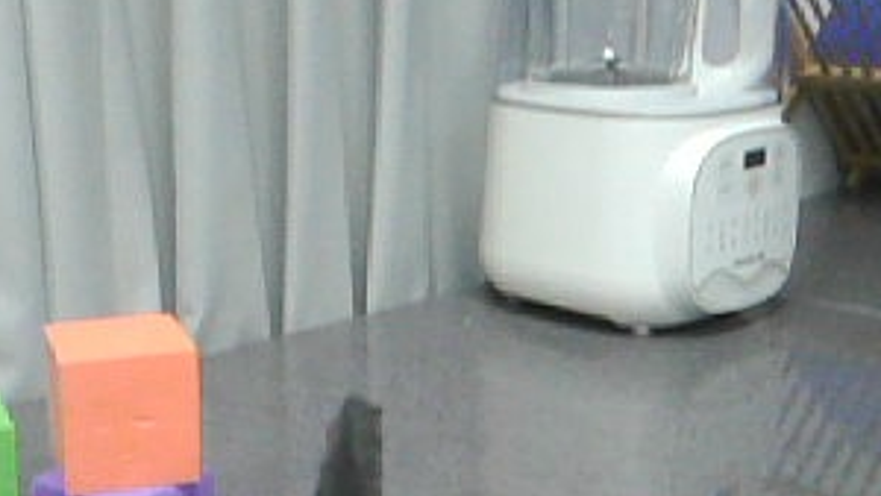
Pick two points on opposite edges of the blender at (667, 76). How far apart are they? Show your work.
Actual span ≈ 21.4 cm
Endpoints: (497, 76), (776, 76)
Apparent span = 776 - 497 = 279 px
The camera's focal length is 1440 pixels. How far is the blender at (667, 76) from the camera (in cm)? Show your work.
Depth = focal length * actual span / apparent span = 1440 * 21.4 / 279 = 110.5 cm
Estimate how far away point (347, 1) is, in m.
1.06
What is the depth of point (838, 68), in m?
1.55
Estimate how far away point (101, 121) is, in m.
0.93
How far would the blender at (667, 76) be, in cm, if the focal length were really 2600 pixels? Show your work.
Depth = focal length * actual span / apparent span = 2600 * 21.4 / 279 = 199.4 cm
